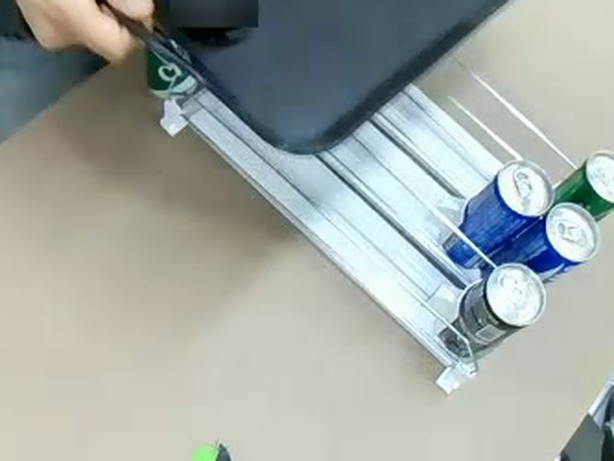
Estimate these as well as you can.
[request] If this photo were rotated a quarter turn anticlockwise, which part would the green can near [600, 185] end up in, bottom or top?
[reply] top
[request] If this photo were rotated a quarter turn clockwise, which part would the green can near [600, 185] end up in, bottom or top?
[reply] bottom
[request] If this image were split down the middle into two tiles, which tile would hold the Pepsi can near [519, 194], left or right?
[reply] right
